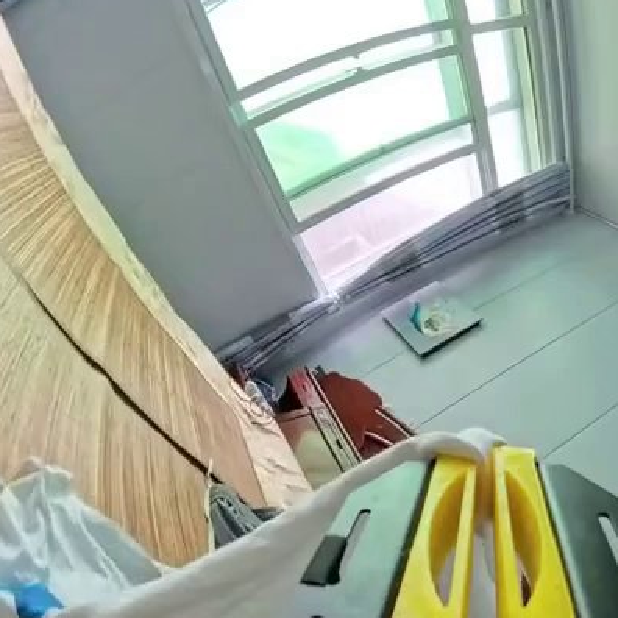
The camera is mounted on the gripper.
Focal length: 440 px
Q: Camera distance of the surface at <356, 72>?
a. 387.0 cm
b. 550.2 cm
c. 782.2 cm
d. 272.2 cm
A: d
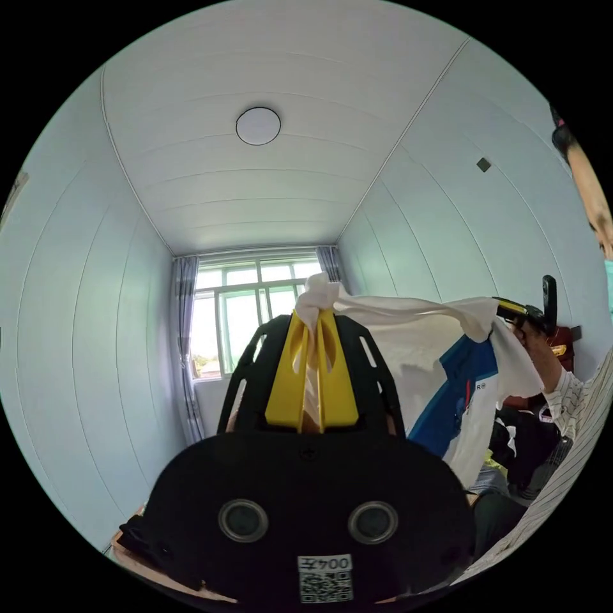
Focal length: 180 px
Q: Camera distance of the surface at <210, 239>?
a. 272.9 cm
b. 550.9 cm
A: a
